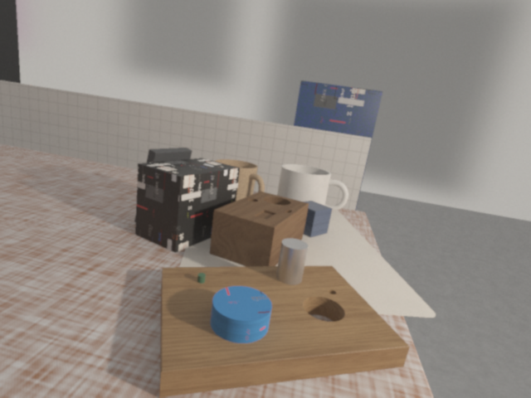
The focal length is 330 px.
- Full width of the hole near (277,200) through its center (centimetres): 4 cm
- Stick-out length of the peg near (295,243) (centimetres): 4 cm
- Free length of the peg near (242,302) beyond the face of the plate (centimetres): 2 cm
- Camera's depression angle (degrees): 16°
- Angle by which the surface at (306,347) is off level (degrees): 0°
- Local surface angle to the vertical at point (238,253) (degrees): 0°
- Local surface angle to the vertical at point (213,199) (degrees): 0°
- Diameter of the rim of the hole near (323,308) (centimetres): 4 cm
